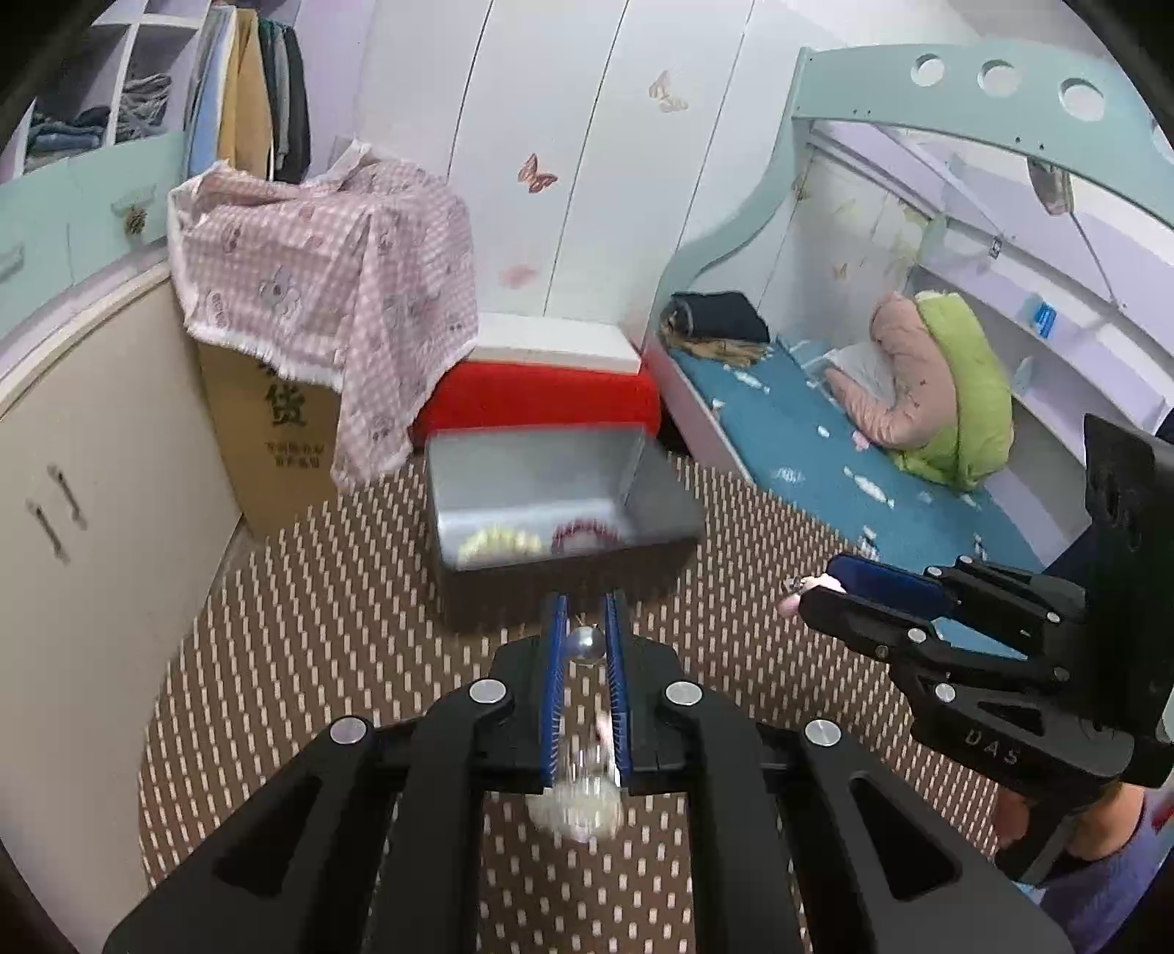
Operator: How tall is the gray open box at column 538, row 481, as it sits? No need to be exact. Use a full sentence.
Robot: As it sits, the gray open box at column 538, row 481 is 0.07 meters tall.
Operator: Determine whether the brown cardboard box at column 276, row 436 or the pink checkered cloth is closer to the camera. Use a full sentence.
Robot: Of the pink checkered cloth and the brown cardboard box at column 276, row 436, the one nearer the lens is the pink checkered cloth.
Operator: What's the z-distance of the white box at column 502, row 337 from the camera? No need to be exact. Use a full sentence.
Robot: The white box at column 502, row 337 appears at a camera distance of 1.30 meters.
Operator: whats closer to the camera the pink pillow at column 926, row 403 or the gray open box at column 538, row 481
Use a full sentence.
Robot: Of the pink pillow at column 926, row 403 and the gray open box at column 538, row 481, the lower depth value goes to the gray open box.
